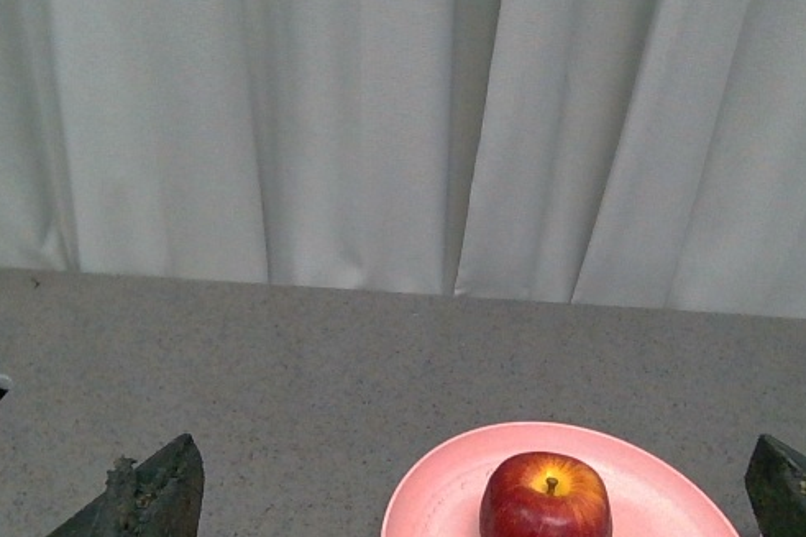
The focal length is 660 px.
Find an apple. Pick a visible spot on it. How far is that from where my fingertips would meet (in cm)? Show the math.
Where the fingertips would meet: at (473, 455), depth ≈ 10.2 cm
Apple: at (545, 519), depth ≈ 35.7 cm
Forward = object depth − fingertip depth = 35.7 − 10.2 = 25.5 cm
Right of the fingertips ≈ 6.5 cm
Down from the fingertips ≈ 8.1 cm
Total distance = √(forward² + right² + down²) = √(25.5² + 6.5² + 8.1²) = 27.5 cm
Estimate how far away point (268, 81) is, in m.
0.60
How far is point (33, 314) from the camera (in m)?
0.64
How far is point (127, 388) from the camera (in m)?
0.55
